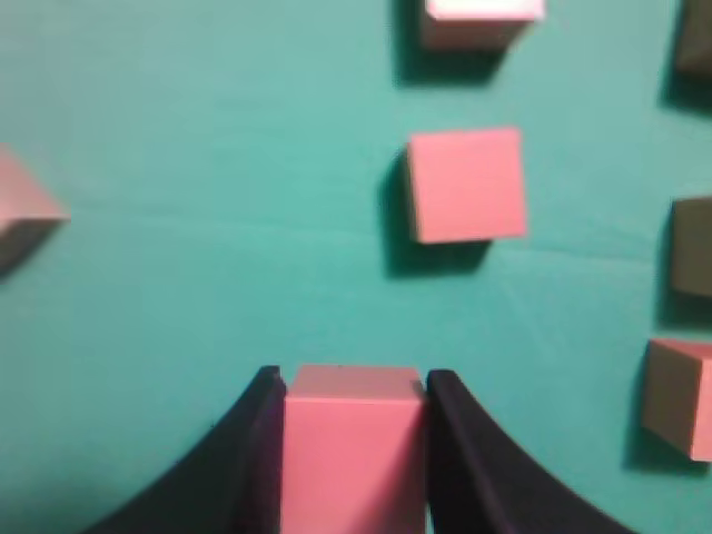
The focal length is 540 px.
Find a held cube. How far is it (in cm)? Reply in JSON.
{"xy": [354, 445], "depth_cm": 10.8}
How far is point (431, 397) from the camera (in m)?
0.108
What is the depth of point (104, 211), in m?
0.176
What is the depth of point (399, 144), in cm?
17.5
